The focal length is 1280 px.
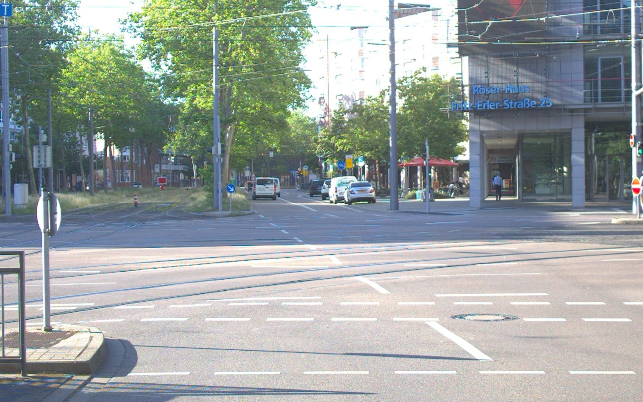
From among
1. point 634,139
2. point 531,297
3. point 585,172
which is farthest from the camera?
point 634,139

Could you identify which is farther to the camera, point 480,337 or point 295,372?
point 480,337

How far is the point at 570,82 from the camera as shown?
206 feet

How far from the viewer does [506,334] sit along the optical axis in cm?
1309

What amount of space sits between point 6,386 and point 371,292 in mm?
8633

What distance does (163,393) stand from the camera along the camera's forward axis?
9.42 meters

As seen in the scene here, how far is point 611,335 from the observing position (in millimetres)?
12846

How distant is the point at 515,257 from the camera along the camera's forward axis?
2503 centimetres

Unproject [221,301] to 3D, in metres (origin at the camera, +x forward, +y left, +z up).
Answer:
(16.80, 1.30, -1.30)

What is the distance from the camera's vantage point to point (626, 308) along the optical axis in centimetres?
1549

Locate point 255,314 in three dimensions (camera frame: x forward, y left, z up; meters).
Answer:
(15.02, 0.77, -1.32)

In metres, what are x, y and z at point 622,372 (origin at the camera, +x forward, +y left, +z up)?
(10.47, -2.46, -1.39)

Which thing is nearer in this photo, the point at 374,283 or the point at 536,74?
the point at 374,283

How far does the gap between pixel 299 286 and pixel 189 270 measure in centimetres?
387

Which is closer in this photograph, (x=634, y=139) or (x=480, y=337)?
(x=480, y=337)

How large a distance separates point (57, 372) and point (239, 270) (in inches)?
478

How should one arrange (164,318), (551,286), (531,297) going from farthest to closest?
(551,286), (531,297), (164,318)

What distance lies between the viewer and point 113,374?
34.2ft

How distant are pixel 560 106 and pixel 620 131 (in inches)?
266

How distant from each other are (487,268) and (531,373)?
11807mm

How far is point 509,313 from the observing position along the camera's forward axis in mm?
15083

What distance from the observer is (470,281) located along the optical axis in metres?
19.3

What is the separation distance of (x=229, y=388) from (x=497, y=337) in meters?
4.02
